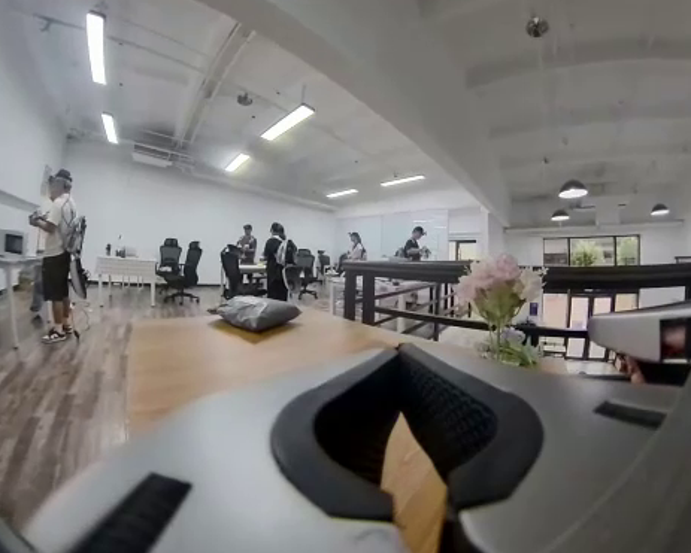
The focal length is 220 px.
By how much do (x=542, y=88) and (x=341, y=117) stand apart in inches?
125.24

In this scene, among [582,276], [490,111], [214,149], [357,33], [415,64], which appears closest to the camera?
[582,276]

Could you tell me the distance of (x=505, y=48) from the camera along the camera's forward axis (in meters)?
1.289

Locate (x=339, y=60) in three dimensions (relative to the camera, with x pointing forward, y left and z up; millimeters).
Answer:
(864, 79, 1126)

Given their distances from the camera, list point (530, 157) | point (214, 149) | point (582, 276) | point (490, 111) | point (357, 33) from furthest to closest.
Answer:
point (214, 149)
point (530, 157)
point (490, 111)
point (357, 33)
point (582, 276)

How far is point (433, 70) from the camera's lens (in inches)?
56.27

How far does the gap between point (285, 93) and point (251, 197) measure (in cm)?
324.6

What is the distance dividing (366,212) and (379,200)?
0.443m

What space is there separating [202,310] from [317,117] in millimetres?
3730

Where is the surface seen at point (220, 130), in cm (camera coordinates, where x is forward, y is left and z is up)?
(366.9, 259.8, 275.0)

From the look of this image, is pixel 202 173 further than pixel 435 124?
Yes

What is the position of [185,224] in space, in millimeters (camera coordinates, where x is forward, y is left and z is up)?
(4639, 3688, 1058)

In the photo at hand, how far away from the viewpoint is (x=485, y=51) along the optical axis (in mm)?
1427

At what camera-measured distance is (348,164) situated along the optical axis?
504.1 cm

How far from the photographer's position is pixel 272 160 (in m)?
5.048

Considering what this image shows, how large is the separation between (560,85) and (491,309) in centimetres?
379.3

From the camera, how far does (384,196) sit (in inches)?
202.19

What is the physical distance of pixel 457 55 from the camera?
5.309 ft

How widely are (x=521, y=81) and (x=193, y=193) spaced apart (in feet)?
21.463

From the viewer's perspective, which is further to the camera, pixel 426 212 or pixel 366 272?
pixel 426 212

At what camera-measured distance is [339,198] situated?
5429mm

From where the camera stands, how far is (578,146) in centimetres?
241.2

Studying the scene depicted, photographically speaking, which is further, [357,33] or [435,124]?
[435,124]
